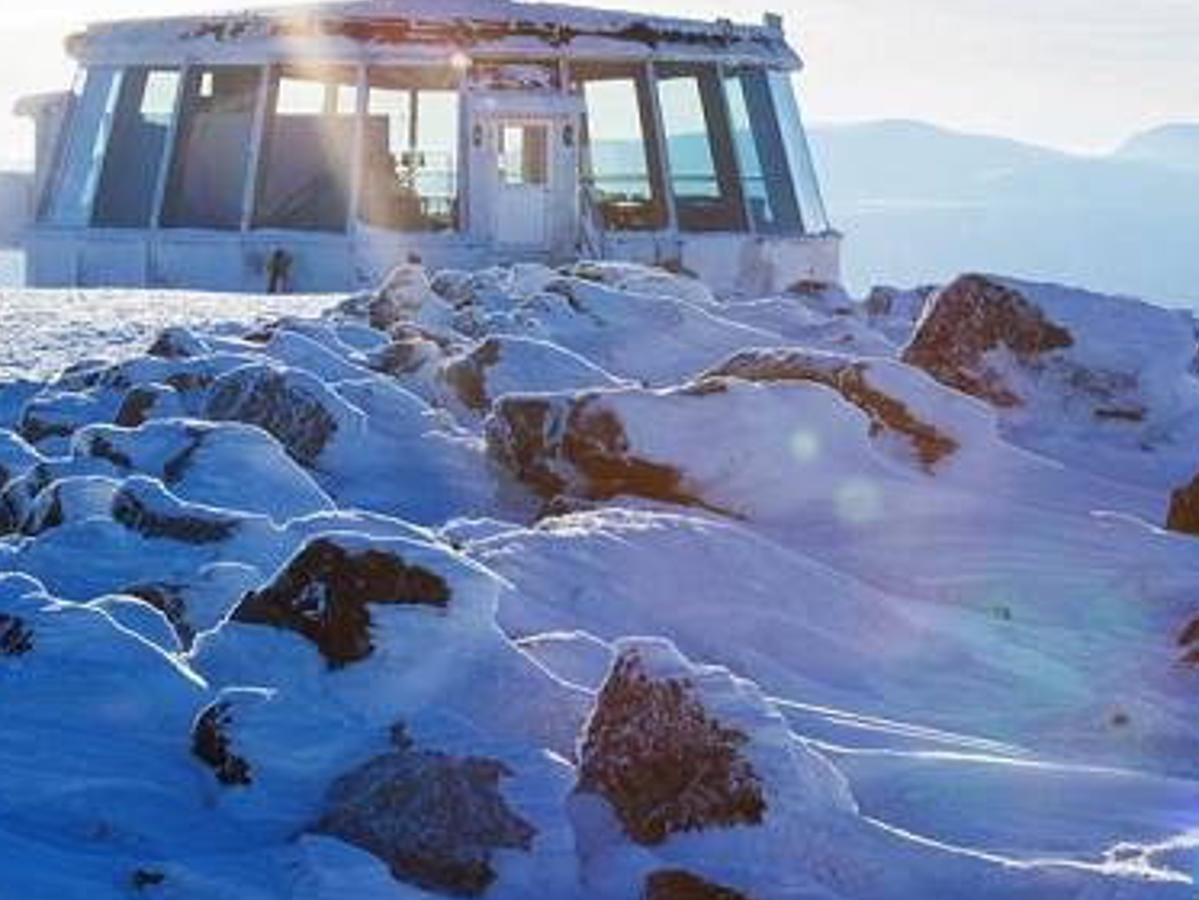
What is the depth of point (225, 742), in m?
4.55
